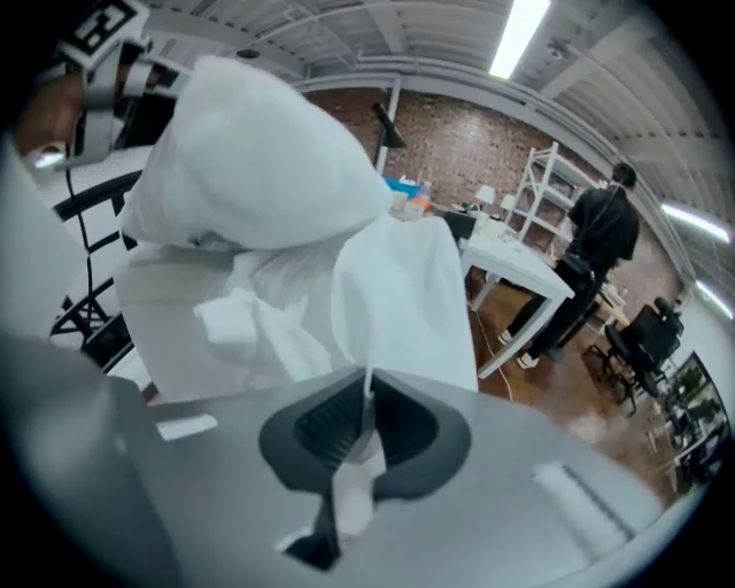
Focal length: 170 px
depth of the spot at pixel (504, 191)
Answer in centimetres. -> roughly 198.7 cm
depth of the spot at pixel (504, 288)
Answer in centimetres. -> roughly 203.7 cm
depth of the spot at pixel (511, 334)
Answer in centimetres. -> roughly 121.7 cm
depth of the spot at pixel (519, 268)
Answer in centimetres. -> roughly 56.4 cm
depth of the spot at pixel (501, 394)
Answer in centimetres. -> roughly 91.6 cm
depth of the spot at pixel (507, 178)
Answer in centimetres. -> roughly 188.8 cm
